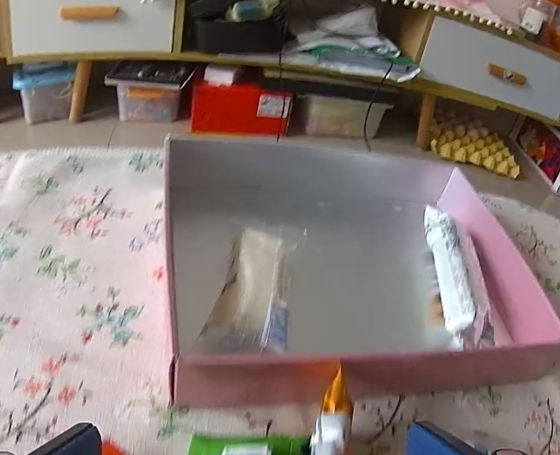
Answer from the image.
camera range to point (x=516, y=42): 1.018 m.
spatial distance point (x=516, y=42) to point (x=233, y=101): 0.709 m.
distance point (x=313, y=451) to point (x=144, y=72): 1.005 m.
